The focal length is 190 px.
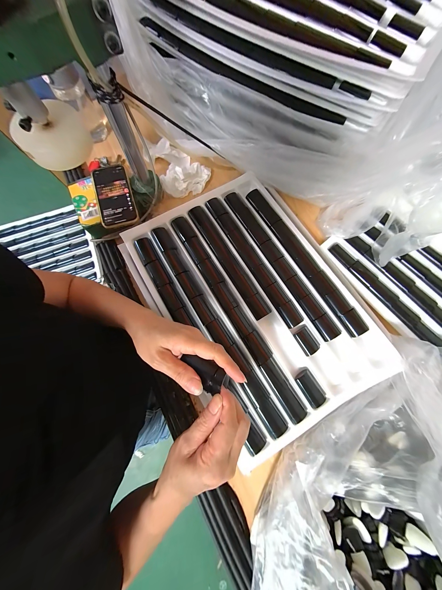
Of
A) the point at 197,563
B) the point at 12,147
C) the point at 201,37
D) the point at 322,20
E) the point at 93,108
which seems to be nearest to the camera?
the point at 322,20

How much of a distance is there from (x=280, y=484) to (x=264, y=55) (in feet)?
2.222

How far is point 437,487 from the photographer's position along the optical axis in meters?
0.243

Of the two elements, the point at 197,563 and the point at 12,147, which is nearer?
the point at 197,563

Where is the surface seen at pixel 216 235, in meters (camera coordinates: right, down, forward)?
(-0.010, -0.130, 0.415)

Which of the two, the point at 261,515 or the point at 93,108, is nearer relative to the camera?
the point at 261,515

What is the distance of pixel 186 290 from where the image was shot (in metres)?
0.379

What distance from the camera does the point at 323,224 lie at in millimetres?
435

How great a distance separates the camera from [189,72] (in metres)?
0.349

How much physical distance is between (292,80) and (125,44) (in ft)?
1.044

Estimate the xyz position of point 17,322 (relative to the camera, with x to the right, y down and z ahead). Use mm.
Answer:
(-309, 41, 287)

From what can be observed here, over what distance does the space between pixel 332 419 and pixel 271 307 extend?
0.714 feet

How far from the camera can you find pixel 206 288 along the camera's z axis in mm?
378

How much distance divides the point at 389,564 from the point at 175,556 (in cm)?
125.4

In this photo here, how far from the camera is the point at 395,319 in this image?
0.402m

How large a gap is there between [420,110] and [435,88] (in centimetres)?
3.6

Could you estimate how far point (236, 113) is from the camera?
1.200 feet

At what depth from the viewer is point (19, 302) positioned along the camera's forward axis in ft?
0.928

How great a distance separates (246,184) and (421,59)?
29.5cm

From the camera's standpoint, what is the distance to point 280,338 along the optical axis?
37.0 centimetres

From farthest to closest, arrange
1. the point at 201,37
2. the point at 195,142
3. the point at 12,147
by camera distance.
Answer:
the point at 12,147
the point at 195,142
the point at 201,37

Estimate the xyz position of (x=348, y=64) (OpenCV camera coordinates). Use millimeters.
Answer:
(176, -318, 261)

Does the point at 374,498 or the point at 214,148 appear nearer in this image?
the point at 374,498
